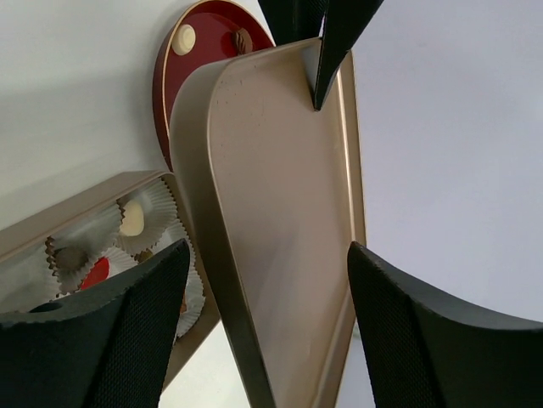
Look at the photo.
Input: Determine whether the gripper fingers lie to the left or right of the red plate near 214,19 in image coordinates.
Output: right
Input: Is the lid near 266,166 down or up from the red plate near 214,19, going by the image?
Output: down
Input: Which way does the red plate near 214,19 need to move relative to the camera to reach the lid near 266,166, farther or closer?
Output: closer
